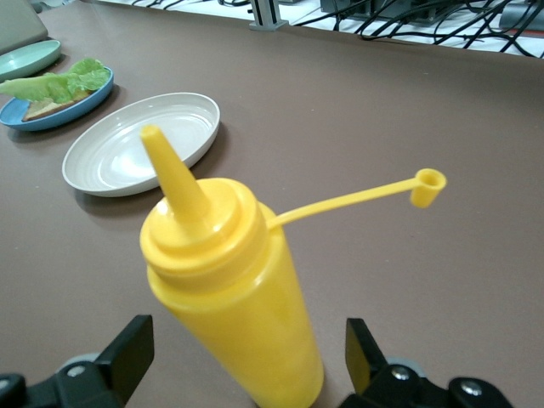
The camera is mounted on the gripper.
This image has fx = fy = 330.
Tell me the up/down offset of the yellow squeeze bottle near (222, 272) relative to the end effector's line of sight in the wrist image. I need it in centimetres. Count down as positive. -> -4.9
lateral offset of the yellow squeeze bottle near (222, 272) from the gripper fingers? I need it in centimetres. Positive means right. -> -0.4
